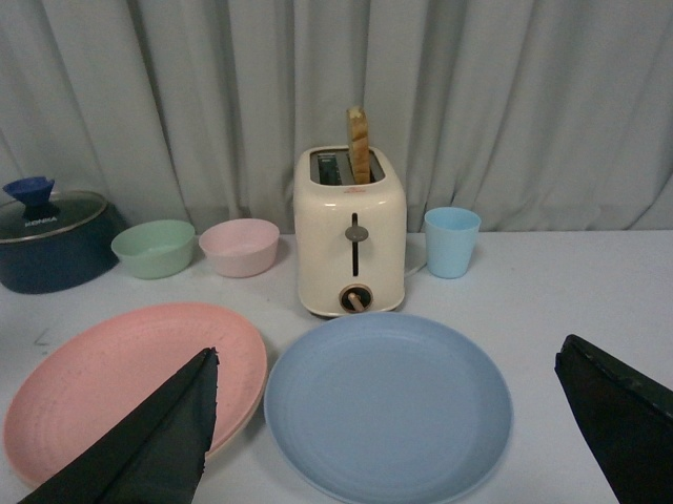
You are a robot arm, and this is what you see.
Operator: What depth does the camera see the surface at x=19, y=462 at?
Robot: 13.0 inches.
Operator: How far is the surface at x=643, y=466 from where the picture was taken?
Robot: 3.0 inches.
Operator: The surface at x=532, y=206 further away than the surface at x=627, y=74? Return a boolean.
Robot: True
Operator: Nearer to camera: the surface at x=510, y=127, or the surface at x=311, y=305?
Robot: The surface at x=311, y=305.
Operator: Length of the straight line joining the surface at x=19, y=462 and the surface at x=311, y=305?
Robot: 12.0 inches.
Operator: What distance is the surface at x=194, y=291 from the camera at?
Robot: 23.3 inches.
